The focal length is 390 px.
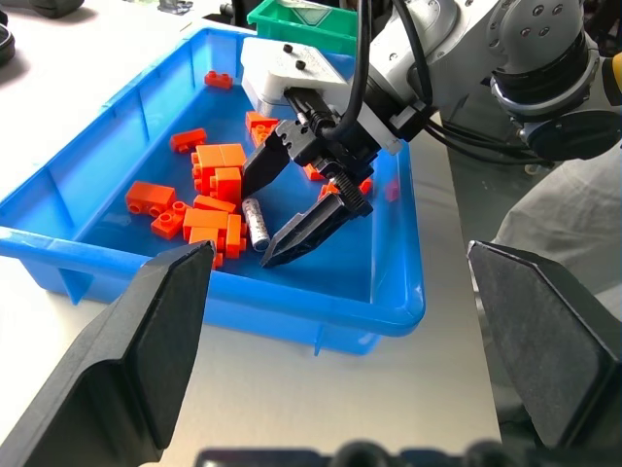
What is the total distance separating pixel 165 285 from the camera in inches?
2.88

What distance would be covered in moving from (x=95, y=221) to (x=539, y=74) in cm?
29.9

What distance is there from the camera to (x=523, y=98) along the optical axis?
242mm

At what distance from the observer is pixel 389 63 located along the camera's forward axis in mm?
219

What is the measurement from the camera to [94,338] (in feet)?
0.205

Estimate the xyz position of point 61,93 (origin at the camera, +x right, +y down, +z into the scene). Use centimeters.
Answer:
(-25.4, -14.5, 38.7)

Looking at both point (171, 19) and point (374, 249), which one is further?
point (171, 19)

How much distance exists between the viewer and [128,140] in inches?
11.82

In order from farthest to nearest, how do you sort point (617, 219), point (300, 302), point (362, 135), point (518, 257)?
point (617, 219)
point (362, 135)
point (300, 302)
point (518, 257)

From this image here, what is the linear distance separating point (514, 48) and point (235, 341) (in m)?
0.228

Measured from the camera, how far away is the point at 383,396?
0.719 feet

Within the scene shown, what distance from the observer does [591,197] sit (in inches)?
22.28

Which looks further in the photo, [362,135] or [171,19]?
[171,19]

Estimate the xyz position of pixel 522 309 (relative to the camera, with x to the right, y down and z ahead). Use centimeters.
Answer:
(4.5, 1.6, 8.1)

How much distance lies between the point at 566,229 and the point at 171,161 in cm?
60.7

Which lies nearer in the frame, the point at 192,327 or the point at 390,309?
the point at 192,327

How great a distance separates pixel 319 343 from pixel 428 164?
0.264m

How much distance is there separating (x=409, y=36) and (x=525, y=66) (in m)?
0.075

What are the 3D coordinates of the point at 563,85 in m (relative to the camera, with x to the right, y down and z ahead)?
(0.154, -0.092, 0.230)

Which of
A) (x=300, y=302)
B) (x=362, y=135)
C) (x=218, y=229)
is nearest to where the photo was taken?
(x=300, y=302)

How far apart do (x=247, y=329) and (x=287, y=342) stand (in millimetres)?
25

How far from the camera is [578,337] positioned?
65 millimetres

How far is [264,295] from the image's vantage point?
186mm
